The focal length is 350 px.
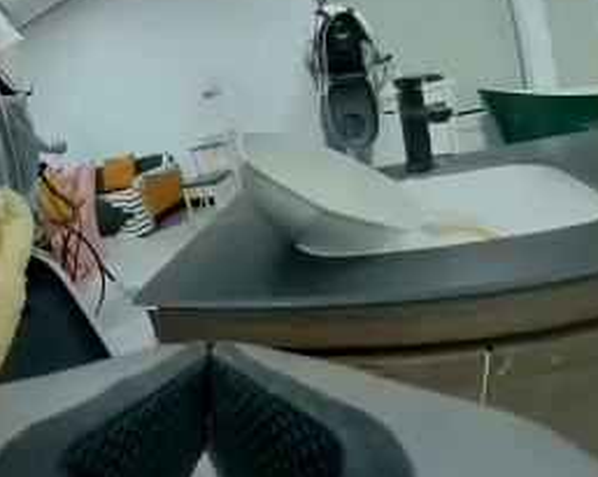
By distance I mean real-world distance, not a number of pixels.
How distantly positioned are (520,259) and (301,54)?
3.051 meters

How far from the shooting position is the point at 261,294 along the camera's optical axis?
0.401 metres

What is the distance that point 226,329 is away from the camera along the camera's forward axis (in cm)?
39.9

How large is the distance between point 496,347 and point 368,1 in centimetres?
324.5

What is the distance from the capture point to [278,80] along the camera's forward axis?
3.012 m

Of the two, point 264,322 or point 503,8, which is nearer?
point 264,322

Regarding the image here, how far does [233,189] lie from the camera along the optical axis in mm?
3158

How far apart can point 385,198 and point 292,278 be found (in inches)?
11.61

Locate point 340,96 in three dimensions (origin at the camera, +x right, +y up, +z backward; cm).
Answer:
(29.0, 88.8, -214.3)

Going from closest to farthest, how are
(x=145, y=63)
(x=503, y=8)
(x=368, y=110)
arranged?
(x=368, y=110)
(x=503, y=8)
(x=145, y=63)

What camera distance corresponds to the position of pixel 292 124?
3148mm

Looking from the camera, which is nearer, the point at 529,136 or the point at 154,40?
the point at 529,136

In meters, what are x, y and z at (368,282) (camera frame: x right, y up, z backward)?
(0.075, -0.048, -0.387)

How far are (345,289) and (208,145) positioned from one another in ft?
9.596

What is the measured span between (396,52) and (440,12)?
537mm

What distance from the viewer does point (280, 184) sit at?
40.4cm

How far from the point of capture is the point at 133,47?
9.860 ft

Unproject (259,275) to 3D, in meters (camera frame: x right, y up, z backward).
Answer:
(-0.049, -0.047, -0.443)

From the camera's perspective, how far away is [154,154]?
341.4 cm

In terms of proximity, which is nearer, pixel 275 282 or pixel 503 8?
pixel 275 282

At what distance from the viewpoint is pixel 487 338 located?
1.180 ft

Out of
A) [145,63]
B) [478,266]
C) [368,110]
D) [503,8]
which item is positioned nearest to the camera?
[478,266]

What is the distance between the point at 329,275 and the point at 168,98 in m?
3.392
